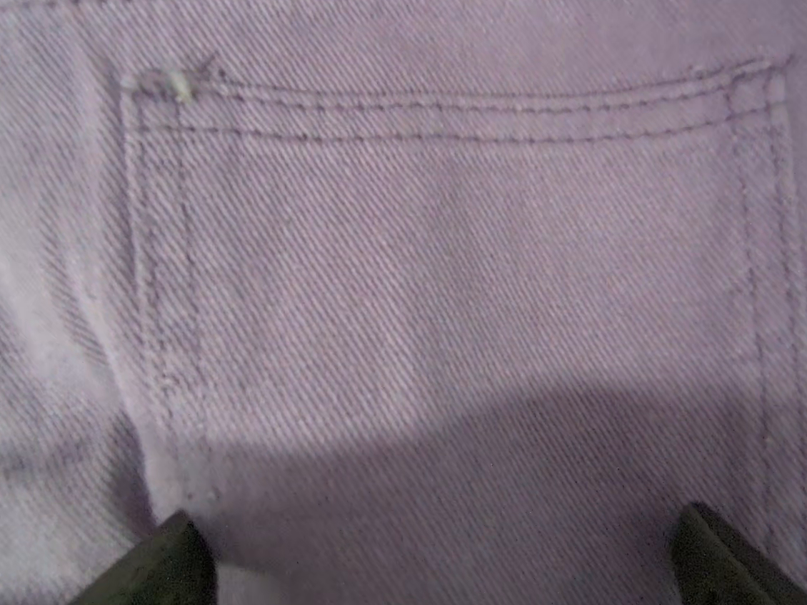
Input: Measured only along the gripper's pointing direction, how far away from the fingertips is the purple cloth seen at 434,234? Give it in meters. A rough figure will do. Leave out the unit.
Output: 0.02
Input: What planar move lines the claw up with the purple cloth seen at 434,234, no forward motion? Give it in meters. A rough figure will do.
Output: 0.00 to the left / 0.05 up
